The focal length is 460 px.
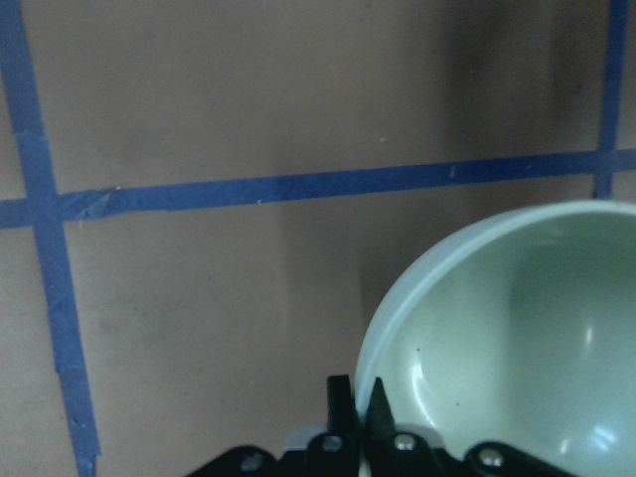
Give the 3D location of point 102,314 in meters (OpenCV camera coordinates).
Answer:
(-0.084, 0.029, 0.178)

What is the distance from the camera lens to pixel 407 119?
0.619 feet

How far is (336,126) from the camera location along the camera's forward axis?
183mm

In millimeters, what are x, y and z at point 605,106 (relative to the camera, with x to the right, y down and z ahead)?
(129, -60, 208)

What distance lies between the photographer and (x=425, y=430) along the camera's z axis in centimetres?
17.9

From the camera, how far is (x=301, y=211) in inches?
7.35

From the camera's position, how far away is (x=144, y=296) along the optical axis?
180mm

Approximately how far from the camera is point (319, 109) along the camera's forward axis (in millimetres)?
180

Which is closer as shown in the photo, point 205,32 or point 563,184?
point 205,32

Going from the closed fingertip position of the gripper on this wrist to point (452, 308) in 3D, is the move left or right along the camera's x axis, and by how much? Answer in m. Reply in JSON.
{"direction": "right", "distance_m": 0.041}

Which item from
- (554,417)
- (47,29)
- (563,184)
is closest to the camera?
(47,29)

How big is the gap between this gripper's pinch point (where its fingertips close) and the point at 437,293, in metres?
0.054

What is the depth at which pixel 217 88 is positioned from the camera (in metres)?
0.170

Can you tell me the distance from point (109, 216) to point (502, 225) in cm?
13.8

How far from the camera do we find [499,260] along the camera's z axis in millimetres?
175

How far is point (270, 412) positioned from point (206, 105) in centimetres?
13.1

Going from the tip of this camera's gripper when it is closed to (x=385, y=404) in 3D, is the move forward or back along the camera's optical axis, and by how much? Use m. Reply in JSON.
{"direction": "back", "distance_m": 0.024}

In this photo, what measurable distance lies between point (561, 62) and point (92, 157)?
0.637 feet

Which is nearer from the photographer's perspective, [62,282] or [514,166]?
[62,282]

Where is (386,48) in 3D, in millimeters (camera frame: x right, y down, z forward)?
(26, -74, 180)

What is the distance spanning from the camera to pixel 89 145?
16.5cm

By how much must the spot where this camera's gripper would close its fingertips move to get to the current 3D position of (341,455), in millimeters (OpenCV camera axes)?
(-7, -7, -52)

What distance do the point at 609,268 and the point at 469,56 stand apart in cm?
9.9

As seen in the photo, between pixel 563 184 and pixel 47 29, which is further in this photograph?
pixel 563 184

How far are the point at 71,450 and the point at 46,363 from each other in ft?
0.130

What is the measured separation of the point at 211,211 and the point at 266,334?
57 millimetres

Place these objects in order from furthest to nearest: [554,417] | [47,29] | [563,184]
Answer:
[563,184], [554,417], [47,29]
